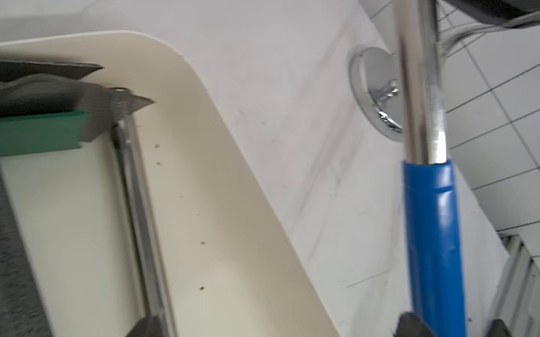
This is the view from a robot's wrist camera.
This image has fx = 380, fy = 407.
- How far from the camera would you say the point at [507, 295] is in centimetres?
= 62.0
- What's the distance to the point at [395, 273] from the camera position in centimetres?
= 48.4
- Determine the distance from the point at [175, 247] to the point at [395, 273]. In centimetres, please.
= 28.5
